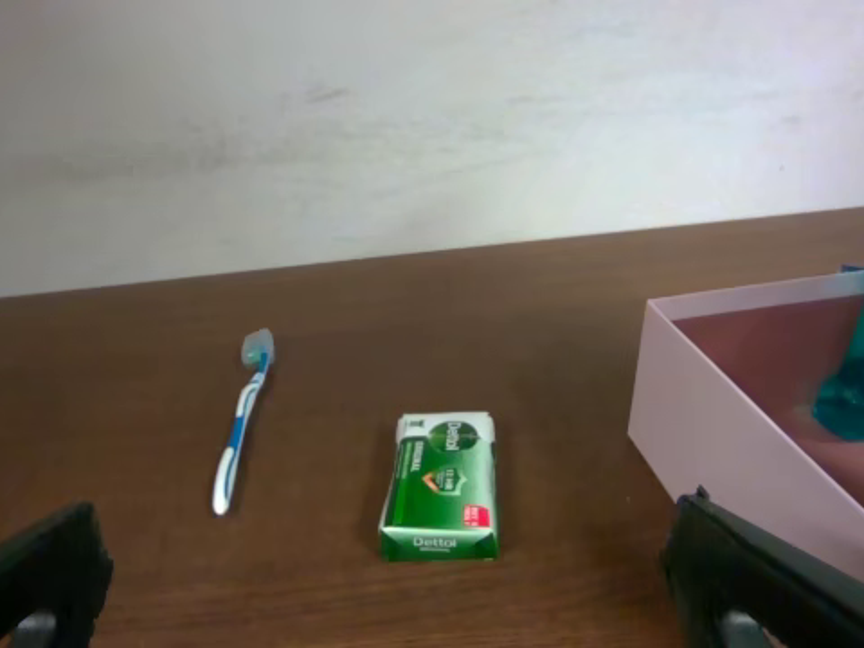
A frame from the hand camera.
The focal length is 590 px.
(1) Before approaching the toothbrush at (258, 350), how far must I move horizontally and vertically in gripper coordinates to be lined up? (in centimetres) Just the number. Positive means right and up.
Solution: [-10.5, -14.9]
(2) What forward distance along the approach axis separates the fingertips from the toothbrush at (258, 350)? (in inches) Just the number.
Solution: 13.3
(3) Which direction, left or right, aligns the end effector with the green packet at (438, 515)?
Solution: right
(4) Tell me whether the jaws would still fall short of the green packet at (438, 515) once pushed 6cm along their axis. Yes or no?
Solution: Yes
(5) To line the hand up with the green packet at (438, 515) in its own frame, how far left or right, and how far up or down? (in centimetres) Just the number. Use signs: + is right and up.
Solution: [2.3, -13.3]
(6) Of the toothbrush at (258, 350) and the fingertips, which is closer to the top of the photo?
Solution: The toothbrush at (258, 350)
